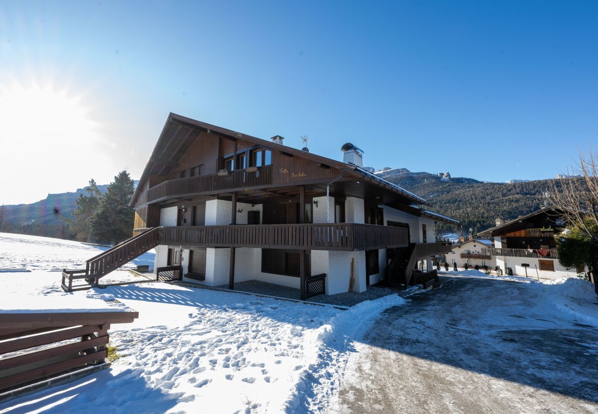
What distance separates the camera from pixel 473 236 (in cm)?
7219

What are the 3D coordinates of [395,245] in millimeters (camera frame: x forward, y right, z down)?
(15250, 5705, 2301)

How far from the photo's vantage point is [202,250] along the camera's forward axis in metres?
18.3

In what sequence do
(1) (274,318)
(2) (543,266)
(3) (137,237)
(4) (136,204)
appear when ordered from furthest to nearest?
(2) (543,266)
(4) (136,204)
(3) (137,237)
(1) (274,318)

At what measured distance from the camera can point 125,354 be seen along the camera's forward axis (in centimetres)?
611

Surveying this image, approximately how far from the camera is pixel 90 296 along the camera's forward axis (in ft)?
40.6

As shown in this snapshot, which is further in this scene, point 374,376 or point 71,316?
point 374,376

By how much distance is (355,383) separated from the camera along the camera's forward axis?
554 cm

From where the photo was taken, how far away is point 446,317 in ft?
35.9

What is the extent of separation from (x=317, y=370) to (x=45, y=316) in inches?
208

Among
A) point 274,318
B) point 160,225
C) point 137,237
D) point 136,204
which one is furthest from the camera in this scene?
point 136,204

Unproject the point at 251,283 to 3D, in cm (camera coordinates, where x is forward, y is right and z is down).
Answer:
(1770, -327, 523)

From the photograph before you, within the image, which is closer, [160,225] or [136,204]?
[160,225]

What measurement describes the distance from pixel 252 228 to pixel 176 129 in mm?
11100

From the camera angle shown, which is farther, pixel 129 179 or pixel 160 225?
pixel 129 179

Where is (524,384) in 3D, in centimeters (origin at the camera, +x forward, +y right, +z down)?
(554, 485, 381)

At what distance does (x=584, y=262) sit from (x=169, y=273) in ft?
87.7

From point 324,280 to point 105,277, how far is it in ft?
50.9

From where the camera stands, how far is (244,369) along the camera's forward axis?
5.62 metres

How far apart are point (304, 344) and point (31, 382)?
5.55 m

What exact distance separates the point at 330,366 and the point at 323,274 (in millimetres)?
8073

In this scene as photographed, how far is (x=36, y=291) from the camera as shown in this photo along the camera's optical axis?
12.2 metres

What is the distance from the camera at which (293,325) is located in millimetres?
8773
